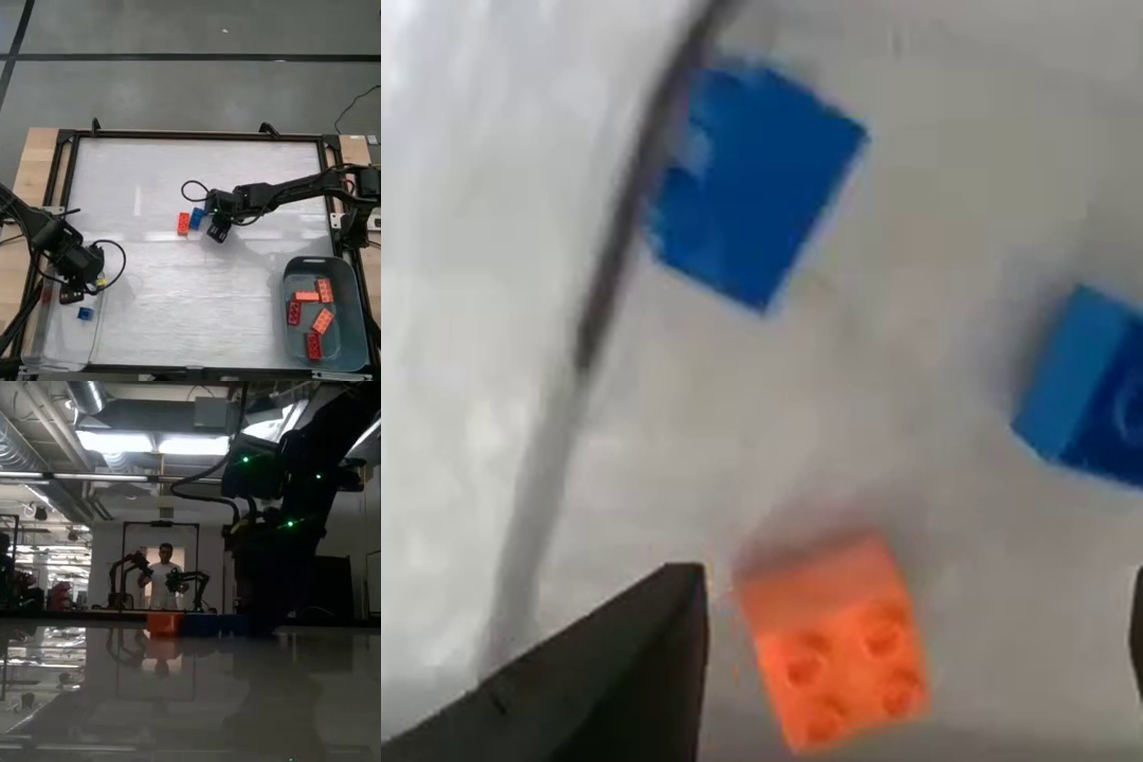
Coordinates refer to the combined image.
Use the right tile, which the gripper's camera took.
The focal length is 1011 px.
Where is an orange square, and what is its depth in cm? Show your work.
Pixel: (830, 648)
Edges: (805, 550), (866, 729)
Size in the image = sqrt((866 - 805)^2 + (729 - 550)^2) = 189 px
Physical size ≈ 4.2 cm
Depth = focal length * physical size / size in the image = 1011 * 4.2 / 189 = 22.5 cm
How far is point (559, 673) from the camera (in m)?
0.08
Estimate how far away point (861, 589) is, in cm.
21.7
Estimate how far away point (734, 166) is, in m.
0.15
